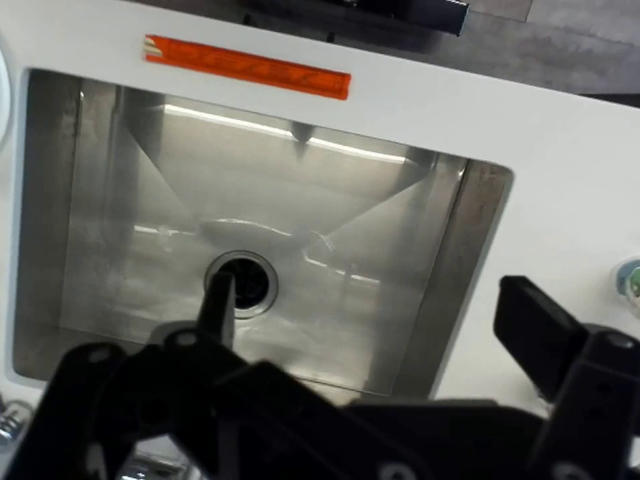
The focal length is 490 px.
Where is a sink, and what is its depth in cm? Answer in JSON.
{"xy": [255, 180], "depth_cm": 71.2}
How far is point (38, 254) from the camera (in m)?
0.640
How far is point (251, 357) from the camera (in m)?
0.809
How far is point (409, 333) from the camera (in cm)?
77.0
